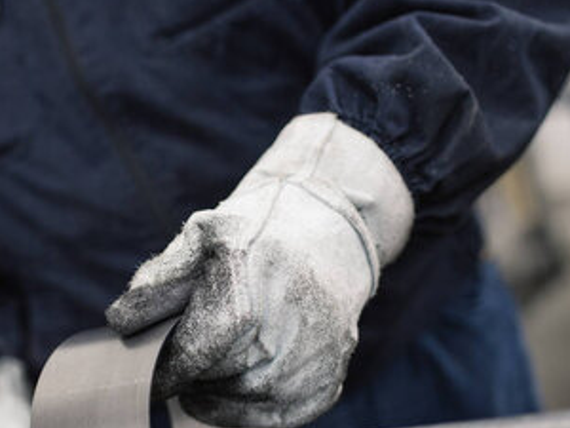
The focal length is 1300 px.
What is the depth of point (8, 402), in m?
1.336
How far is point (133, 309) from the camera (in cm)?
83.1
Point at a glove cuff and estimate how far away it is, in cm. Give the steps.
Pixel: (342, 175)
Endpoints: (280, 132), (411, 225)
Apparent size = √((411 - 280)² + (225 - 132)²) = 161 px
Real size ≈ 11.8 cm
Distance from the camera = focal length · real size / apparent size = 1300 · 11.8 / 161 = 95.3 cm
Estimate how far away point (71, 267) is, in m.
1.247
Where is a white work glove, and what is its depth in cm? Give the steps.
Pixel: (274, 278)
Endpoints: (187, 408), (369, 141)
Apparent size = √((369 - 187)² + (408 - 141)²) = 323 px
Real size ≈ 22.1 cm
Distance from the camera = focal length · real size / apparent size = 1300 · 22.1 / 323 = 88.9 cm
